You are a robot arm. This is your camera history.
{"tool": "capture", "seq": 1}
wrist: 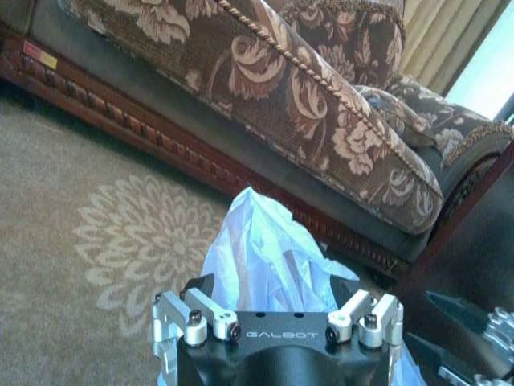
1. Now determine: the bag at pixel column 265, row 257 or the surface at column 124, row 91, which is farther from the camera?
the surface at column 124, row 91
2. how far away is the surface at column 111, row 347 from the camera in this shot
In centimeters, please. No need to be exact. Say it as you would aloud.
forty-two centimetres
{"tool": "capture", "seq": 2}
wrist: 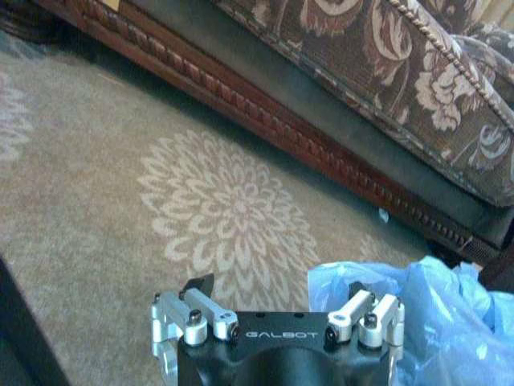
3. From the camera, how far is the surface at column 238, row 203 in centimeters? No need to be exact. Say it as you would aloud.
sixty-one centimetres
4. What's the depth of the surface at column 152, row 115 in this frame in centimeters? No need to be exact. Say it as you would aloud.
sixty-four centimetres
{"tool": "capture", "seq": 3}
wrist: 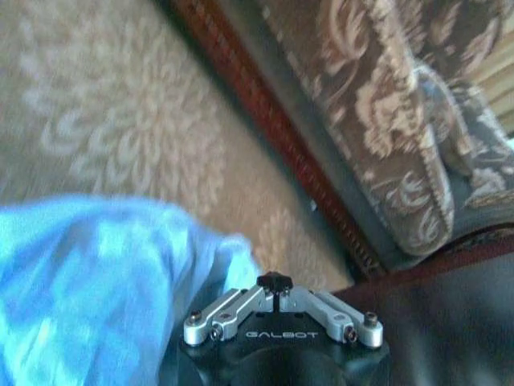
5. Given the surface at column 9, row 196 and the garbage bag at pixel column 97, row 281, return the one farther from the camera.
the surface at column 9, row 196
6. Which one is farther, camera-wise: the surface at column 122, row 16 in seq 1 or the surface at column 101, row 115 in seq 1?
the surface at column 101, row 115 in seq 1
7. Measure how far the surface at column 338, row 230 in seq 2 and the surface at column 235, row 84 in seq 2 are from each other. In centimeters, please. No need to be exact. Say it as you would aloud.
forty-five centimetres
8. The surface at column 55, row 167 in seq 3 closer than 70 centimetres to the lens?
yes
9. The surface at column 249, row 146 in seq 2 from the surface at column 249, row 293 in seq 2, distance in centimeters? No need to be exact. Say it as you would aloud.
forty-two centimetres
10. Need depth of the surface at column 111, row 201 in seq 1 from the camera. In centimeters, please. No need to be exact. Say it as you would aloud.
sixty-two centimetres
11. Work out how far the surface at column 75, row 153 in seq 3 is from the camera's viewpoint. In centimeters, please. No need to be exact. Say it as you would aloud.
forty-two centimetres
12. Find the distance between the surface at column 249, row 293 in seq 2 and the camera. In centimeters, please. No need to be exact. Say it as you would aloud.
forty-seven centimetres
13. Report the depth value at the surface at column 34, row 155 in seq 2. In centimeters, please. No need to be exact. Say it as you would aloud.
forty centimetres
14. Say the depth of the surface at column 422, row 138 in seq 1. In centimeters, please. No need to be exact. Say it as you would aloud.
one hundred seven centimetres
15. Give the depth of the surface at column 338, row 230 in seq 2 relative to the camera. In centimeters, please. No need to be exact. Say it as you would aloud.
eighty-one centimetres
